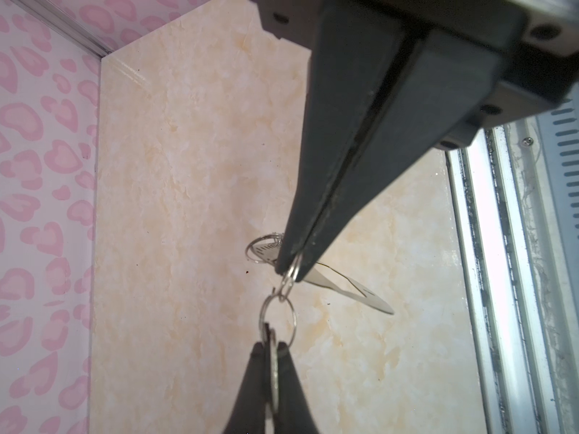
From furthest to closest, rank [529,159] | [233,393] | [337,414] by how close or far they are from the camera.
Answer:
1. [233,393]
2. [337,414]
3. [529,159]

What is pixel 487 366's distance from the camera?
30.6 cm

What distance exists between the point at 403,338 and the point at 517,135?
27.2 cm

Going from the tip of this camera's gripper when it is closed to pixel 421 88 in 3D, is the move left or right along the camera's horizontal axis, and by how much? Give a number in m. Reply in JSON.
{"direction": "right", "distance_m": 0.041}

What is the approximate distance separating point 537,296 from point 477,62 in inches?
13.97

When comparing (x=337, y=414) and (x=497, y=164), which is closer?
(x=497, y=164)

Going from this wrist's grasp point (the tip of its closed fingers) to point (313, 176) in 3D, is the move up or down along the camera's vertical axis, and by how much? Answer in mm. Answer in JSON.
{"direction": "up", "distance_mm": 62}

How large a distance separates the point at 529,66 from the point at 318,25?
0.207 feet

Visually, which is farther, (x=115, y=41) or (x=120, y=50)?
(x=115, y=41)

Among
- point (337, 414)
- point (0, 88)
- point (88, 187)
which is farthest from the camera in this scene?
point (88, 187)

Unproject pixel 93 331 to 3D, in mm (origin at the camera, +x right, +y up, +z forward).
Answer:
(-445, -242, 511)

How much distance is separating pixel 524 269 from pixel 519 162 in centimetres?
11.7

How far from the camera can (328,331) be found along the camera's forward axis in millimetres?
362

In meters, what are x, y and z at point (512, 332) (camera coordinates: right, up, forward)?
(0.254, -0.124, 0.303)

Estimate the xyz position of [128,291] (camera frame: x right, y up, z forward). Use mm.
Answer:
(-343, -148, 488)

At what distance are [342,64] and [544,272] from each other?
37.0 cm

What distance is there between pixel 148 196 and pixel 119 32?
44.0 cm

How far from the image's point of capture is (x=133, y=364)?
0.466 meters

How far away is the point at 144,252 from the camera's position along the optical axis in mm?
483

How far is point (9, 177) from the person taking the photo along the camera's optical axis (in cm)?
42.7

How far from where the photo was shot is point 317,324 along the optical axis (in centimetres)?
36.7

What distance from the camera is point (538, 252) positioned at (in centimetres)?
30.1

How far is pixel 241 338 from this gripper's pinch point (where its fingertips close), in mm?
345

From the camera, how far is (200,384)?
0.416m

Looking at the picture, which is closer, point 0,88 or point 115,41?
point 0,88

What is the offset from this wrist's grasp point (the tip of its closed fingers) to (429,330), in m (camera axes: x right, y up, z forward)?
(0.185, -0.084, 0.232)

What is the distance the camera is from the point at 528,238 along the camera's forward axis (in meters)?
0.305
